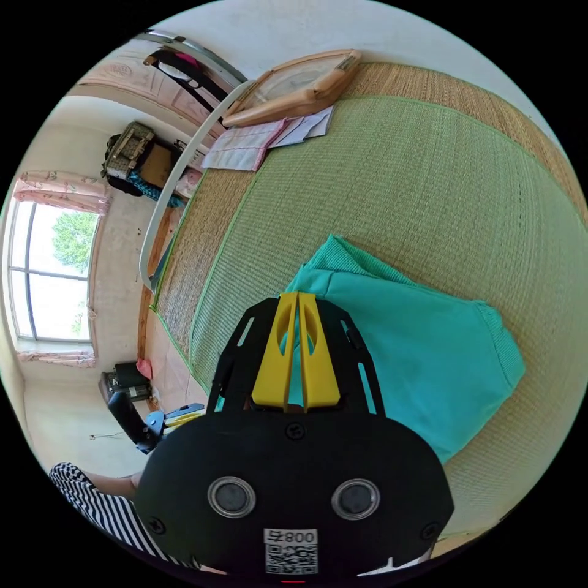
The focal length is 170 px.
Seen from the camera, point column 154, row 262 lies at a depth of 87.4 inches.
As the crow flies, point column 209, row 260 to point column 212, row 160 is 16.3 inches.
The distance separating point column 148, row 373 and point column 271, row 201 is roughly 150.8 inches.
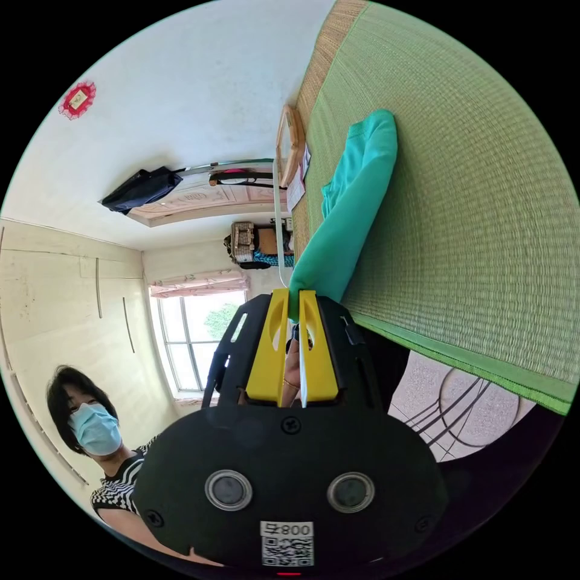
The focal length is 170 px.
Seen from the camera, point column 229, row 160 lies at a depth of 45.5 inches.
As the crow flies, point column 251, row 215 to point column 219, row 318 is 93.9 inches.
The distance separating point column 178, row 273 and point column 229, row 160 is roughly 118.8 inches.
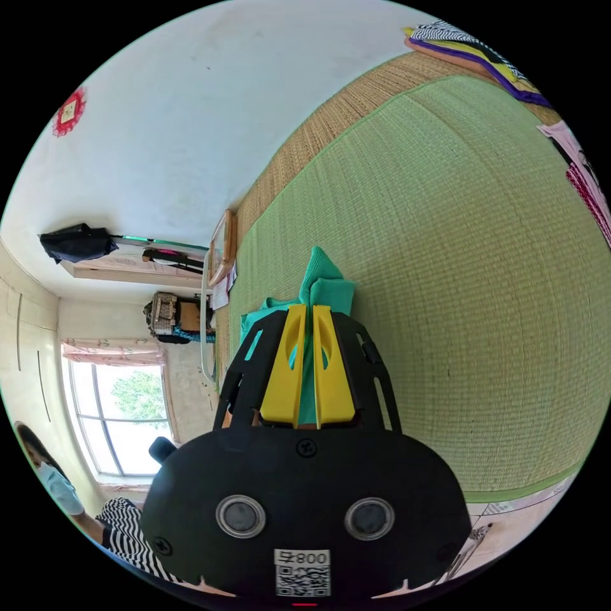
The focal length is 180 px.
Seen from the camera, point column 439, row 417 lies at a depth of 8.3 inches.
As the crow flies, point column 316, row 230 to point column 377, row 312 is 11.3 inches.
The distance separating point column 368, row 270 and point column 217, row 307 is roughly 45.0 inches.
